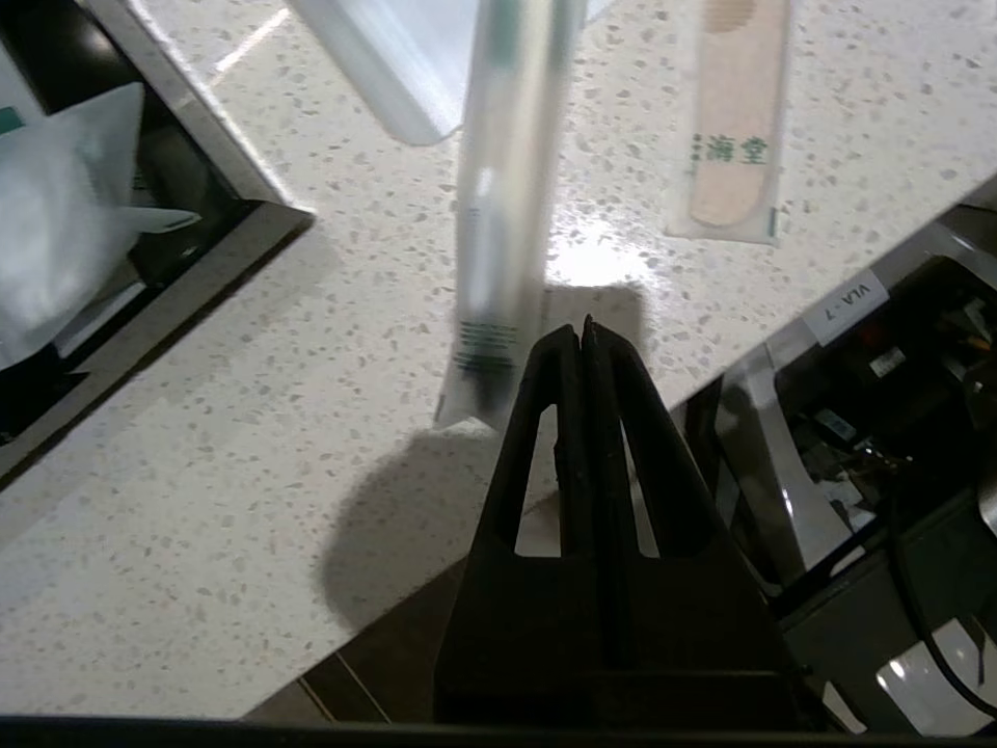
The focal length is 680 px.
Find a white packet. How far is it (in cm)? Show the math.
Pixel: (19, 224)
Endpoints: (6, 134), (84, 306)
Span in the image = √((84 - 6)² + (306 - 134)²) = 189 px
True span ≈ 6.1 cm
Distance from the camera = focal length × true span / span in the image = 680 × 6.1 / 189 = 21.9 cm
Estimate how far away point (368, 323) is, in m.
0.253
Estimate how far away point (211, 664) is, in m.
0.270
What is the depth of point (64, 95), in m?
0.256
